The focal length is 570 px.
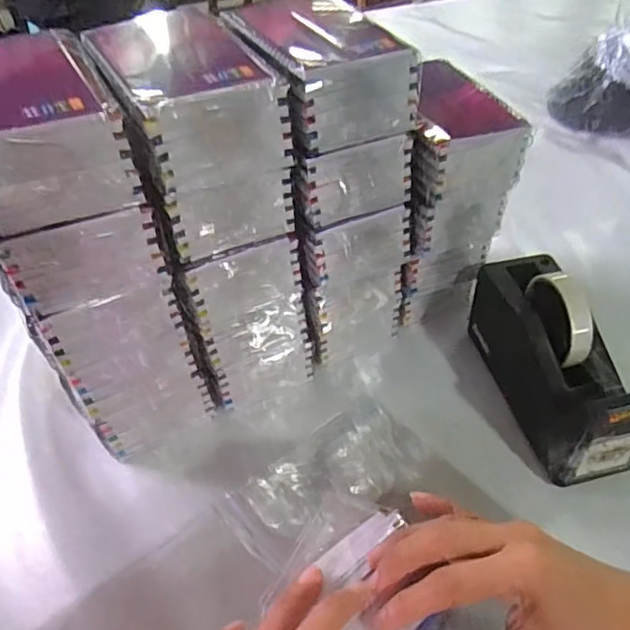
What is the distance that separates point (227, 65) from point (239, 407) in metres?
0.28

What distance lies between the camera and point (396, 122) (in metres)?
0.42

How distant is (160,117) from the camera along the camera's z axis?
0.35m

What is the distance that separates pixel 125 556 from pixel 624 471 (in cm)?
40.6

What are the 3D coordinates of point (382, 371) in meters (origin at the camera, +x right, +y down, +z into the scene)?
(0.067, 0.057, 0.557)

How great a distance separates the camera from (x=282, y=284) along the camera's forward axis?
474 mm

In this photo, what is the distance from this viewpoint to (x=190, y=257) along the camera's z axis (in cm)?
42.2

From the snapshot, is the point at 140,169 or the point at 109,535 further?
the point at 109,535

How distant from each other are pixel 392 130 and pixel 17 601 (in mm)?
429

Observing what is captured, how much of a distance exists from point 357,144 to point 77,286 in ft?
0.69

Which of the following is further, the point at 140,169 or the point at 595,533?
the point at 595,533

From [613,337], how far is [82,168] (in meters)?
0.51

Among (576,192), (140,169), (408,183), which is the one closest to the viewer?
(140,169)

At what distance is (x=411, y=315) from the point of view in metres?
0.60

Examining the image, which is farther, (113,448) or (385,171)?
(113,448)

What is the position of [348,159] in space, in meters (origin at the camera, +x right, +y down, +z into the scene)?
(0.026, -0.111, 0.424)

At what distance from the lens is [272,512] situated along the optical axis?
1.520 feet

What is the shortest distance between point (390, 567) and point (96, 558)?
0.27m

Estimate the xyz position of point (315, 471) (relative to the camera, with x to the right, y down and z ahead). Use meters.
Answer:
(0.002, 0.137, 0.490)

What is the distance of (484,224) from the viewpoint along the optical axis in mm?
516

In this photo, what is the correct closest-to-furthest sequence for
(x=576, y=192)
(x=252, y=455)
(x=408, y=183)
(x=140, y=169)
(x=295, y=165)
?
(x=140, y=169), (x=295, y=165), (x=408, y=183), (x=252, y=455), (x=576, y=192)

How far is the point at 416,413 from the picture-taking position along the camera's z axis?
20.36 inches

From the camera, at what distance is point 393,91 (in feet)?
1.34
